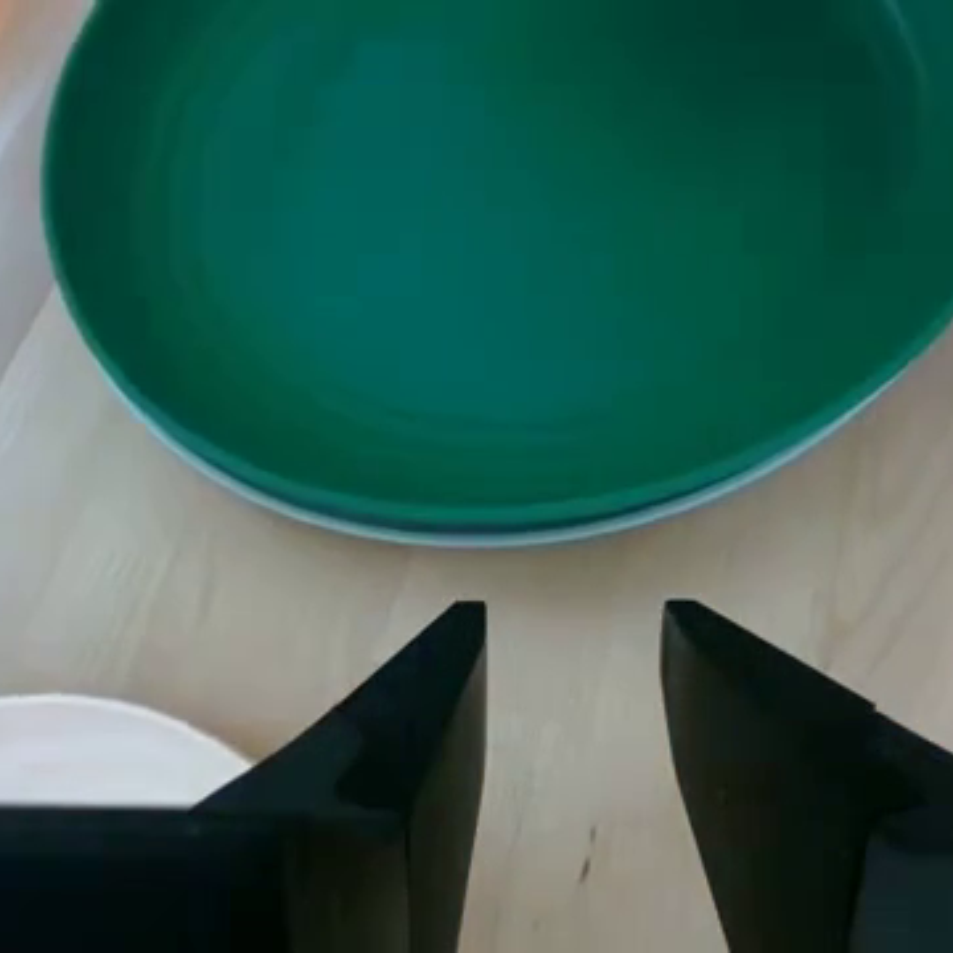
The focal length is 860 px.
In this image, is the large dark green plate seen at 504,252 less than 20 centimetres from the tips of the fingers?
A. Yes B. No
A
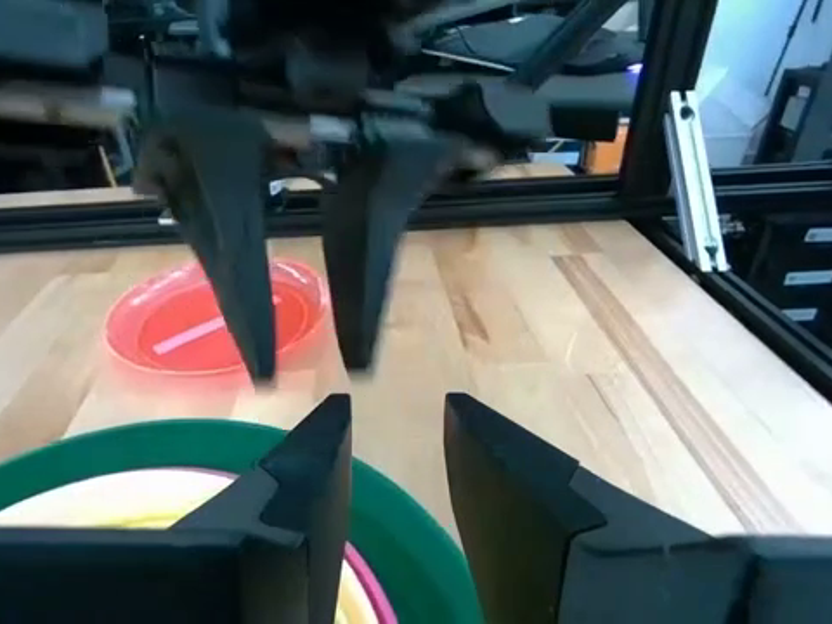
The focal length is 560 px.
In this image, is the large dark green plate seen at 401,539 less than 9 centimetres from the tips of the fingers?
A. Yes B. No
B
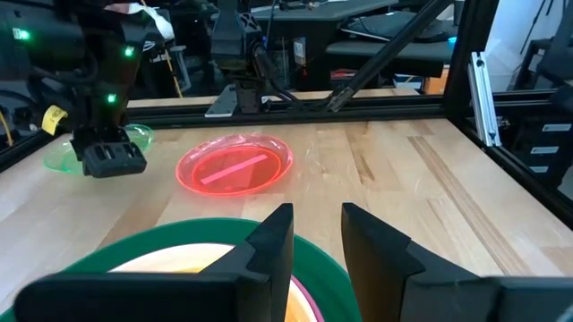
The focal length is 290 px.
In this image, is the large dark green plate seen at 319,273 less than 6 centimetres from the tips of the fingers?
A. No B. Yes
A
